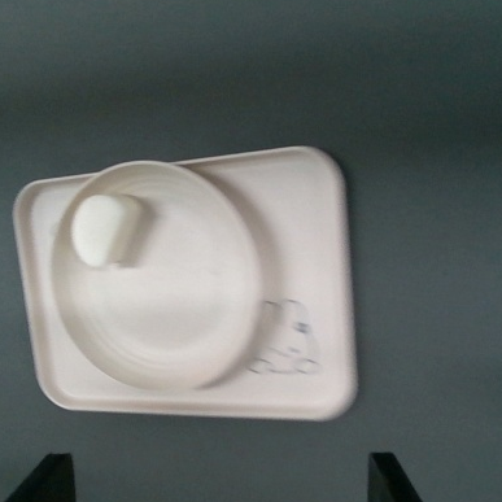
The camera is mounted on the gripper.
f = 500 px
**Question:** Measured side to side, is the small off-white bun larger than 0.03 metres?
**Answer:** yes

**Question:** Depth estimate for the round beige plate, please.
**Answer:** 0.444 metres

**Question:** Quick check: how far is the cream-pink tray at pixel [321, 228] from the round beige plate at pixel [178, 313]?
**Answer:** 0.145 metres

